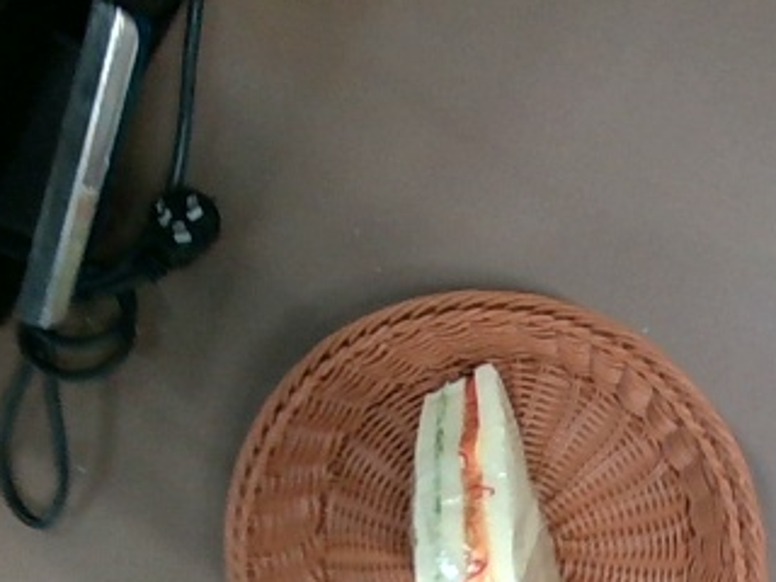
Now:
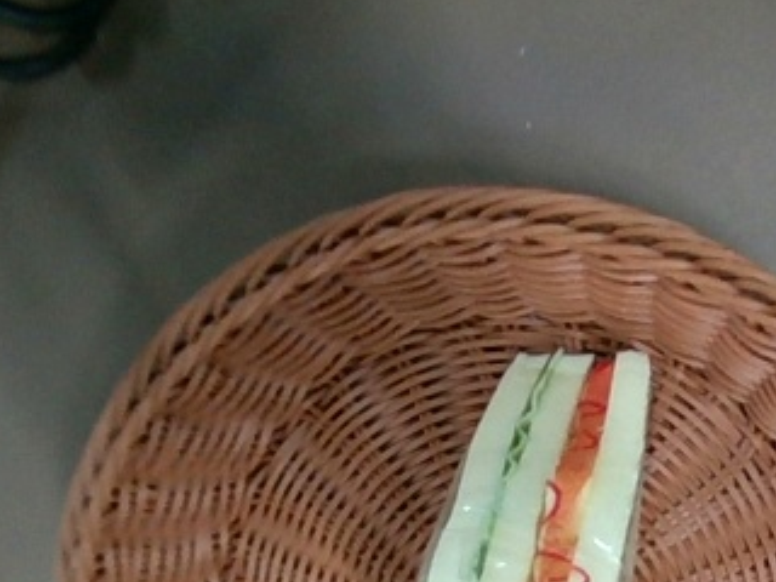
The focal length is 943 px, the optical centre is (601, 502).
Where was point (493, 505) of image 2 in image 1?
[435, 476]
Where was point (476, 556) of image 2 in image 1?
[434, 504]
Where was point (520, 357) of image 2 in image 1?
[427, 396]
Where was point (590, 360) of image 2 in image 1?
[464, 380]
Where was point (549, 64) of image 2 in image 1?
[374, 232]
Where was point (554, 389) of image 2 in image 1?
[449, 404]
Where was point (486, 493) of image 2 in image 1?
[430, 472]
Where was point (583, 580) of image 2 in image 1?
[490, 492]
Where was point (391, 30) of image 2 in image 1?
[284, 254]
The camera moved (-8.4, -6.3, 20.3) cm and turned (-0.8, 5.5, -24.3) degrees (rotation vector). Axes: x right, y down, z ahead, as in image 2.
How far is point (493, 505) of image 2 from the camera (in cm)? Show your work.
Match in image 1: (435, 476)
Lens distortion: small
With the camera's turn undone = (435, 476) rotated by (0.8, -5.5, 24.3) degrees = (371, 376)
Disparity in y = 376 - 505 = -129 px
Pixels from centre = 376 - 502 = -126 px
Depth = (focal length * move down - pixels from centre * move ahead) / disparity = (943 * (-6.3) - (-126) * 20.3) / (-129) = (-5940.9 - (-2557.8)) / (-129) = -3383.1 / (-129) = 26.2 cm
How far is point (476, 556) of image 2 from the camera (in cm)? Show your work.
Match in image 1: (434, 504)
Lens distortion: small
With the camera's turn undone = (434, 504) rotated by (0.8, -5.5, 24.3) degrees = (359, 401)
Disparity in y = 401 - 556 = -155 px
Pixels from centre = 401 - 502 = -101 px
Depth = (focal length * move down - pixels from centre * move ahead) / disparity = (943 * (-6.3) - (-101) * 20.3) / (-155) = (-5940.9 - (-2050.3)) / (-155) = -3890.6 / (-155) = 25.1 cm
